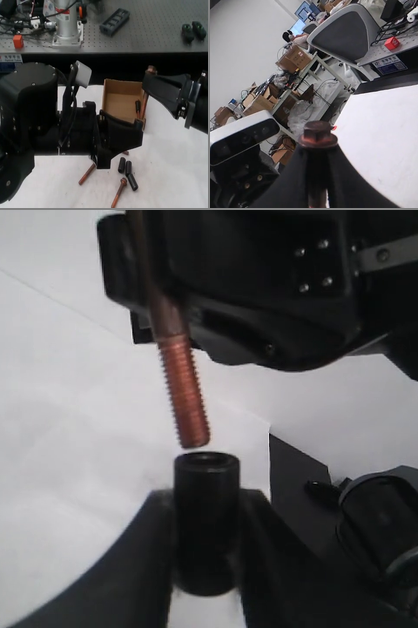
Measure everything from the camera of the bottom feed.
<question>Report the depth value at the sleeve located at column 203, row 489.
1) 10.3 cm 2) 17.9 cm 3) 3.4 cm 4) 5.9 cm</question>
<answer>1)</answer>
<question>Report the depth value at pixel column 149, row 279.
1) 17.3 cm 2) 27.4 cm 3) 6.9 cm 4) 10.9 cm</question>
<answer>4)</answer>
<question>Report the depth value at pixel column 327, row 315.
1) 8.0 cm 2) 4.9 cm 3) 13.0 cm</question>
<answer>3)</answer>
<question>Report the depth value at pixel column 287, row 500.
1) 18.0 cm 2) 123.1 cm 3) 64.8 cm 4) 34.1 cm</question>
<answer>3)</answer>
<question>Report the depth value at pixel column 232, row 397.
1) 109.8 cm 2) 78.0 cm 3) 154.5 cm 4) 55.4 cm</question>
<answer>2)</answer>
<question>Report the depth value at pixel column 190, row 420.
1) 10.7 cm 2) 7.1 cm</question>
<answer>1)</answer>
